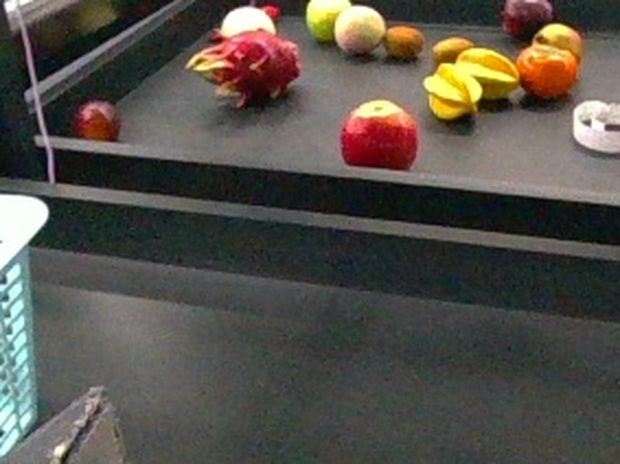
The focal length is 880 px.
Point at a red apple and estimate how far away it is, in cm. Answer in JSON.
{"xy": [375, 136], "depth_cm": 106.1}
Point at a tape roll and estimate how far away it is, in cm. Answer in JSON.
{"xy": [603, 128], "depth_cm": 115.1}
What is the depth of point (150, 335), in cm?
79.7
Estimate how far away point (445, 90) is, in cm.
122.0
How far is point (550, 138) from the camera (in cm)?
116.7
